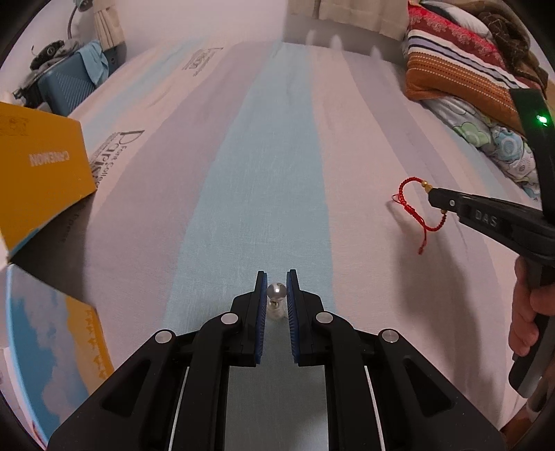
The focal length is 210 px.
Please report the distance between the lens and the spot at pixel x=401, y=281. [inches] Answer: 7.4 in.
Along the viewing direction, how far away is the striped bed sheet at x=270, y=155 (inches)? Answer: 11.1 in.
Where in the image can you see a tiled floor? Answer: Not in view.
The spot at pixel x=158, y=81 from the spot at pixel x=262, y=293, distance (inches)? Answer: 27.8 in.
